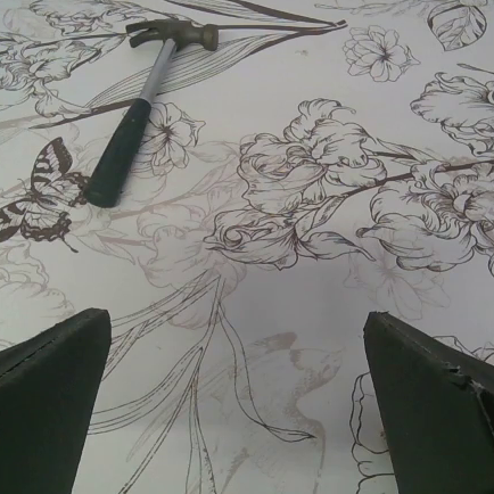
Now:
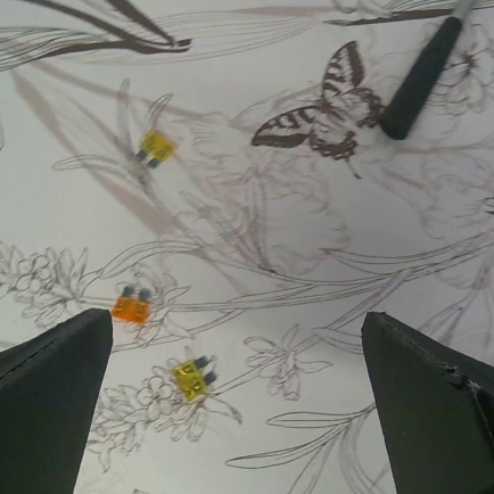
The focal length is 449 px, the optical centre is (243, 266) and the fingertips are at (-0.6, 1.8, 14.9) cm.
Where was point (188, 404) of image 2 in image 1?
out of view
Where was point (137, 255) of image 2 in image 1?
out of view
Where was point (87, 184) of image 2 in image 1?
out of view
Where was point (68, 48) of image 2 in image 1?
out of view
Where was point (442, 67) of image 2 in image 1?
[141, 139]
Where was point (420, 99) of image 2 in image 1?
[124, 167]
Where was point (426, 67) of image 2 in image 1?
[122, 139]
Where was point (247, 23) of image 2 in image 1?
out of view
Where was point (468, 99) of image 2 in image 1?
[171, 160]
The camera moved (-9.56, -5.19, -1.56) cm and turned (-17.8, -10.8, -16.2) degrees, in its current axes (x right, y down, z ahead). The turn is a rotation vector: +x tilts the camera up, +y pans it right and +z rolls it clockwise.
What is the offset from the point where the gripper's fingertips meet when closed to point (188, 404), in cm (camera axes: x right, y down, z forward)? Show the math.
Same point in image 1: out of view, so can't triangulate
Depth by eye ~ 23.6 cm
Right of the camera = (x - centre x) * depth / focal length = (188 - 243) * 23.6 / 449 = -2.9 cm
Down from the camera = (y - centre y) * depth / focal length = (404 - 266) * 23.6 / 449 = 7.3 cm
From the fingertips = (right, down, depth) - fingertips = (-2.9, 7.3, 23.6) - (-0.6, 1.8, 14.9) = (-2.3, 5.5, 8.7) cm
Between the fingers? no
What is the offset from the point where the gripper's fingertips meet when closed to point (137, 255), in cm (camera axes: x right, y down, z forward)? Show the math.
Same point in image 1: out of view, so can't triangulate
Depth by eye ~ 25.5 cm
Right of the camera = (x - centre x) * depth / focal length = (137 - 243) * 25.5 / 449 = -6.0 cm
Down from the camera = (y - centre y) * depth / focal length = (255 - 266) * 25.5 / 449 = -0.6 cm
From the fingertips = (right, down, depth) - fingertips = (-6.0, -0.6, 25.5) - (-0.6, 1.8, 14.9) = (-5.4, -2.4, 10.6) cm
Between the fingers? no
